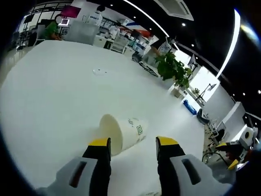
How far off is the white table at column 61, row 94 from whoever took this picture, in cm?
17.1 cm

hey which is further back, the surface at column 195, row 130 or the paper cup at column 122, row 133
the surface at column 195, row 130

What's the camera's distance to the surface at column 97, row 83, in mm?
285 mm

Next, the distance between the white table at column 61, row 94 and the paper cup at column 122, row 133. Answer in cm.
19.3 cm

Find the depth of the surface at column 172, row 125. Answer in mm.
328 mm

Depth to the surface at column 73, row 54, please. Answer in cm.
37.0 cm

